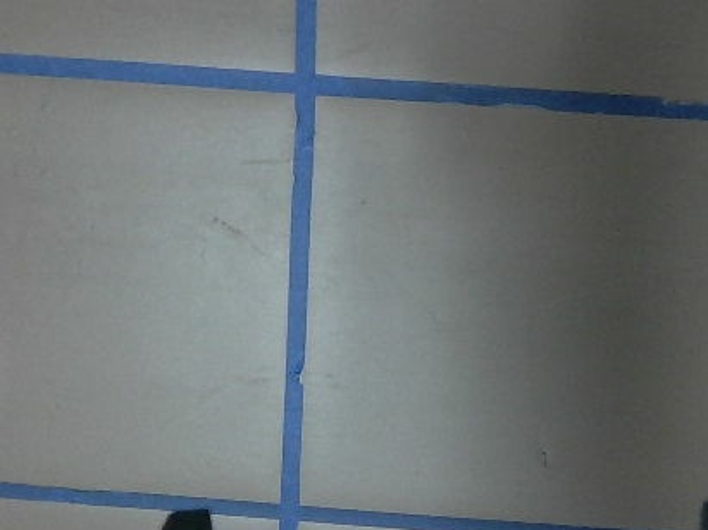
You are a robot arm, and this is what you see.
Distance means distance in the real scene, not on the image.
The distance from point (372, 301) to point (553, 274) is 9.5 centimeters.
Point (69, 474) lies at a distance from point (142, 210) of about 16.0 centimeters.
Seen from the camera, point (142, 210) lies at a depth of 41.8 centimeters.
